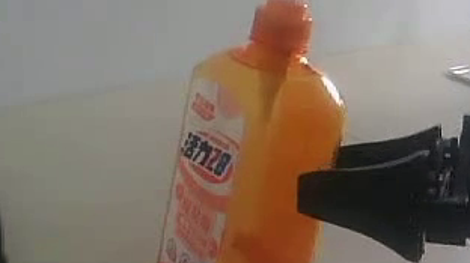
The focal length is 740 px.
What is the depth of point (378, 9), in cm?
140.9
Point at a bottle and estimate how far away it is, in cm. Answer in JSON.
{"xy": [265, 113], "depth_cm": 35.4}
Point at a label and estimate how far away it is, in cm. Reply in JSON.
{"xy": [195, 223], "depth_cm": 39.1}
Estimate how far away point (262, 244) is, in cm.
38.5
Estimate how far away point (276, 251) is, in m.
0.391
